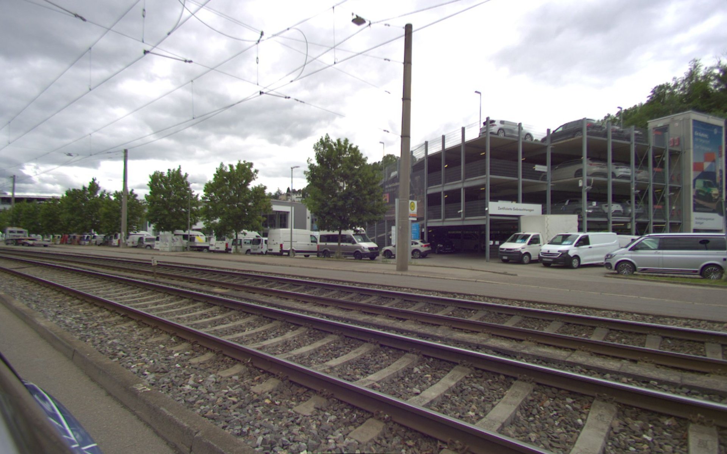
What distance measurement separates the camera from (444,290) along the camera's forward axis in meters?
10.2

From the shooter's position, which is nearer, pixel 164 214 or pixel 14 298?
pixel 14 298

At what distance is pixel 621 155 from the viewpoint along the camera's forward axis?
3097cm

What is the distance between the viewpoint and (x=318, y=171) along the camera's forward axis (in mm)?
24265

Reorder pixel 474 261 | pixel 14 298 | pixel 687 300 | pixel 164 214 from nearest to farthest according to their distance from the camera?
pixel 14 298
pixel 687 300
pixel 474 261
pixel 164 214

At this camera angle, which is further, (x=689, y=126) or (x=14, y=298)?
(x=689, y=126)

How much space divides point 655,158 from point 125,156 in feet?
173

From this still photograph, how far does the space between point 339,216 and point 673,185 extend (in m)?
25.9

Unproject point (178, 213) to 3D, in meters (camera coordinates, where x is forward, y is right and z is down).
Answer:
(39.31, -18.72, -1.26)

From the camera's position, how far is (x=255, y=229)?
31577 millimetres

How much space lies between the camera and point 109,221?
45870mm

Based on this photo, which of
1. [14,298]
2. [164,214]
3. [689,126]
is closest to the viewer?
[14,298]

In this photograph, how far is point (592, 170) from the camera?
26.4 m

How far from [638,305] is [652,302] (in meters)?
1.07

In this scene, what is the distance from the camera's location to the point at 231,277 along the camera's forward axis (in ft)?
42.2

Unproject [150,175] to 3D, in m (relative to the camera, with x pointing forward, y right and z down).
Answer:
(39.15, -21.52, -5.07)

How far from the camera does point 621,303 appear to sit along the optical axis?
9.27 meters

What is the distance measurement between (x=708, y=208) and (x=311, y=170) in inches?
1228

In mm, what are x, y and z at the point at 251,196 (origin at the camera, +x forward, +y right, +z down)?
(31449, -8883, -2334)

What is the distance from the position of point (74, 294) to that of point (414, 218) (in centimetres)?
1318

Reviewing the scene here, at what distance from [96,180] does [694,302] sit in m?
65.2

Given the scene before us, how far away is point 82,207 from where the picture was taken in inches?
2085

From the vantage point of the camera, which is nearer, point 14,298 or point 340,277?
point 14,298
